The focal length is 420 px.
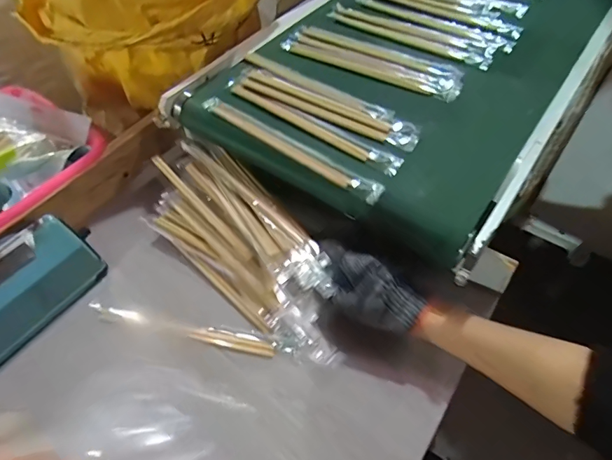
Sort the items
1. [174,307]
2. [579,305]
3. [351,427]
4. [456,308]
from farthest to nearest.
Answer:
1. [579,305]
2. [174,307]
3. [456,308]
4. [351,427]

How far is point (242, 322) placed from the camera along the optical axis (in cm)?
47.2

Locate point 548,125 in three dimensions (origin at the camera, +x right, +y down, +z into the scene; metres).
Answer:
(0.275, -0.118, 0.477)

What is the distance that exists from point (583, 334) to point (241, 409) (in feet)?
2.91

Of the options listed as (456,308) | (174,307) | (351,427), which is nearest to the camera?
(351,427)

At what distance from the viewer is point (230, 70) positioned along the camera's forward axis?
22.37 inches

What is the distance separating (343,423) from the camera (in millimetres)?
404

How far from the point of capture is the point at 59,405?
398mm

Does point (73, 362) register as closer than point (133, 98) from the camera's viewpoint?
Yes

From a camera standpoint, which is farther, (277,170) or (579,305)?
(579,305)

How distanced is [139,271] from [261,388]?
21.3 cm

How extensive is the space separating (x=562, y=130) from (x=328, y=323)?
33.7cm

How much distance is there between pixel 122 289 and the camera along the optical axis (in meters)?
0.50

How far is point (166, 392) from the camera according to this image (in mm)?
421

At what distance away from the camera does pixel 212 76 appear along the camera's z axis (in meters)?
0.58

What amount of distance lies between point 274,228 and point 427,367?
0.22 m

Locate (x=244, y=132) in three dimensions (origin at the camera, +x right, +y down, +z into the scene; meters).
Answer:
(-0.074, -0.115, 0.501)

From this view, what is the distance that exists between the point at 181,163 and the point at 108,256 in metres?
0.15

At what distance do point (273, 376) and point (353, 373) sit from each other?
83 mm

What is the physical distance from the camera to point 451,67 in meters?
0.55

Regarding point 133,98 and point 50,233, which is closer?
point 50,233

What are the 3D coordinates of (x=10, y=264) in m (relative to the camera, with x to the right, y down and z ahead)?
(-0.306, 0.035, 0.436)

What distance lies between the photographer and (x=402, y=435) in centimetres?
39.7
